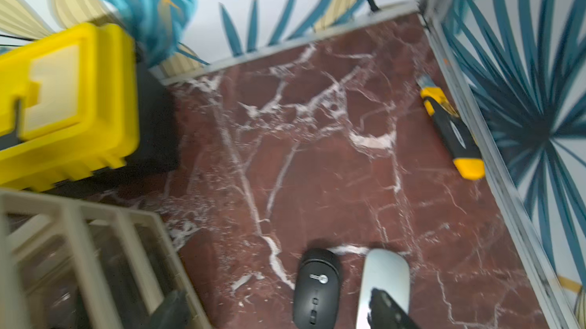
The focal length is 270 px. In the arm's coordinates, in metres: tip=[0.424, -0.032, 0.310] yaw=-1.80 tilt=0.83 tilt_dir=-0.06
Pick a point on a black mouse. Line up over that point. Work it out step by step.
Black mouse: pixel (318, 281)
Where the gripper would land: (313, 269)
Error right in the image ≈ 0.006 m
Error up in the image ≈ -0.013 m
Image right, in the arm's axes = (cos(yaw), sin(yaw)) = (cos(-1.80), sin(-1.80)) = (-0.227, -0.974)
Image up, in the arm's axes = (-sin(yaw), cos(yaw)) = (0.974, -0.227)
Move = error right × image right + error up × image up = 0.006 × (-0.227, -0.974) + (-0.013) × (0.974, -0.227) = (-0.014, -0.003) m
New position = tip + move = (0.424, -0.032) + (-0.014, -0.003) = (0.410, -0.035) m
Distance to move = √((-0.014)² + (-0.003)²) = 0.014 m
Lined up already (within 0.02 m)? 0.014 < 0.02, so yes
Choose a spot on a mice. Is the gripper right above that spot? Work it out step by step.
Mice: pixel (386, 267)
Where the gripper would land: (313, 269)
Error right in the image ≈ 0.092 m
Error up in the image ≈ 0.005 m
Image right, in the arm's axes = (cos(yaw), sin(yaw)) = (cos(-1.80), sin(-1.80)) = (-0.227, -0.974)
Image up, in the arm's axes = (-sin(yaw), cos(yaw)) = (0.974, -0.227)
Move = error right × image right + error up × image up = 0.092 × (-0.227, -0.974) + 0.005 × (0.974, -0.227) = (-0.016, -0.091) m
New position = tip + move = (0.424, -0.032) + (-0.016, -0.091) = (0.408, -0.123) m
Distance to move = √((-0.016)² + (-0.091)²) = 0.092 m
Lined up (within 0.02 m)? 0.092 ≥ 0.02, so no
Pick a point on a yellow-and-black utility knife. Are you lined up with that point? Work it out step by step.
Yellow-and-black utility knife: pixel (449, 124)
Where the gripper would land: (313, 269)
Error right in the image ≈ 0.194 m
Error up in the image ≈ 0.179 m
Image right, in the arm's axes = (cos(yaw), sin(yaw)) = (cos(-1.80), sin(-1.80)) = (-0.227, -0.974)
Image up, in the arm's axes = (-sin(yaw), cos(yaw)) = (0.974, -0.227)
Move = error right × image right + error up × image up = 0.194 × (-0.227, -0.974) + 0.179 × (0.974, -0.227) = (0.130, -0.230) m
New position = tip + move = (0.424, -0.032) + (0.130, -0.230) = (0.554, -0.262) m
Distance to move = √(0.130² + (-0.230)²) = 0.264 m
Lined up (within 0.02 m)? 0.264 ≥ 0.02, so no
